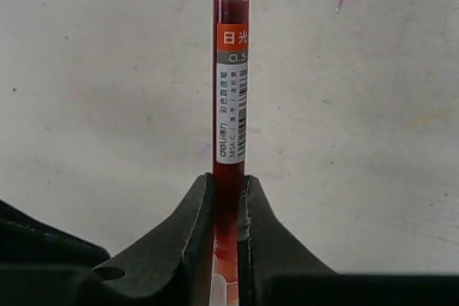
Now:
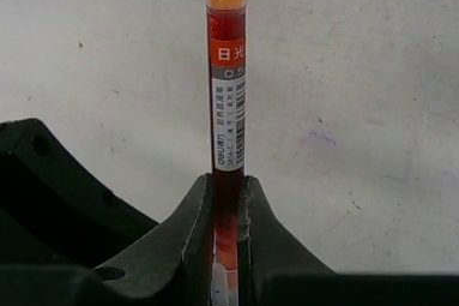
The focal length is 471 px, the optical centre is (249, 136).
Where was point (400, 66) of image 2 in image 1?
[266, 83]
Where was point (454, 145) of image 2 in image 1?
[312, 142]
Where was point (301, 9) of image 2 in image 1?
[189, 43]
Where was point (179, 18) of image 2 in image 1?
[95, 59]
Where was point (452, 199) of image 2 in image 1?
[316, 187]
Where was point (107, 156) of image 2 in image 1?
[44, 188]
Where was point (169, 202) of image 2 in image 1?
[101, 222]
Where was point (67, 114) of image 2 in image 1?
[7, 154]
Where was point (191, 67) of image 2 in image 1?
[108, 100]
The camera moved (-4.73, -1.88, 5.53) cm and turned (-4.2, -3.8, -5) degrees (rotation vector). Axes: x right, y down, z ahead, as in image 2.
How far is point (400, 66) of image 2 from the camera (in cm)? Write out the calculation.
Same point in image 1: (266, 83)
Lens distortion: small
Without the rotation = (266, 83) rotated by (4.2, 3.8, 5) degrees = (304, 50)
Shift in x = 304 - 400 = -96 px
Pixels from centre = 304 - 249 = 55 px
Depth = (focal length × move right - pixels from centre × move ahead) / shift = (471 × (-4.73) - 55 × 5.53) / (-96) = (-2227.83 - 304.15) / (-96) = -2531.98 / (-96) = 26.4 cm
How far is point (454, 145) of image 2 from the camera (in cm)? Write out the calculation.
Same point in image 1: (312, 142)
Lens distortion: small
Without the rotation = (312, 142) rotated by (4.2, 3.8, 5) degrees = (345, 114)
Shift in x = 345 - 454 = -109 px
Pixels from centre = 345 - 249 = 96 px
Depth = (focal length × move right - pixels from centre × move ahead) / shift = (471 × (-4.73) - 96 × 5.53) / (-109) = (-2227.83 - 530.88) / (-109) = -2758.71 / (-109) = 25.3 cm
